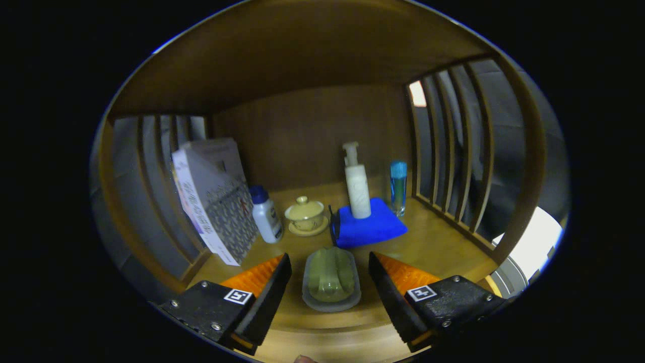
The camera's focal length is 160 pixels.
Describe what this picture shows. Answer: A gripper with two orange-and-black jaws reaches into a wooden cabinet holding bottles, a lidded bowl on a saucer, a bright blue cloth, a printed box and a clear plastic container with something greenish in it.
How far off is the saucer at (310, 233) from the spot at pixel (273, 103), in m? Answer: 0.350 meters.
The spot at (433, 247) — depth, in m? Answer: 0.224 meters.
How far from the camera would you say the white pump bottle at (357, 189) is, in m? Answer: 0.329 meters.
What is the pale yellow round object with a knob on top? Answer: It is a small lidded bowl sitting on a saucer.
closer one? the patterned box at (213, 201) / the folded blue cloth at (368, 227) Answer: The patterned box.
